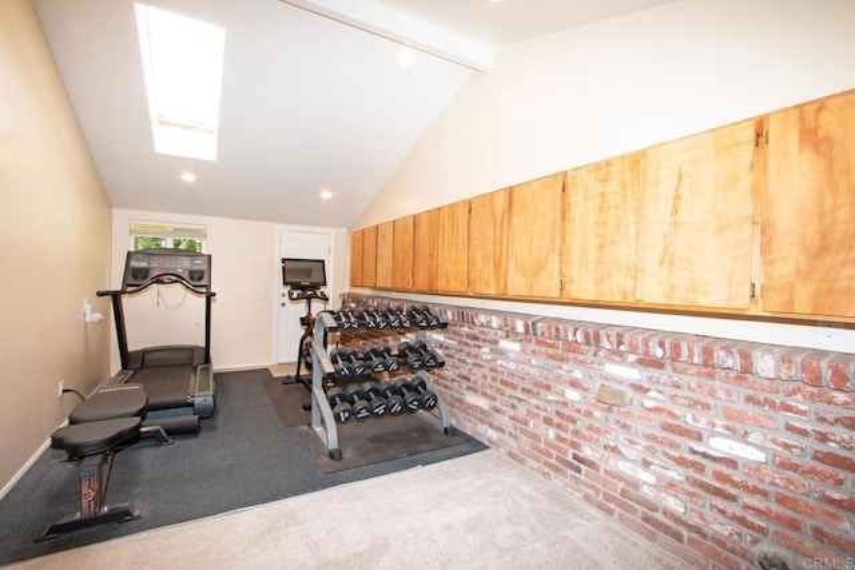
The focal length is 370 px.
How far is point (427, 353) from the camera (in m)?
3.576
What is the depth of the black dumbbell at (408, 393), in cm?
331.8
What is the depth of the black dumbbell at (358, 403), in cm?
315.6
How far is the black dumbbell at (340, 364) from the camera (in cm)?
326.0
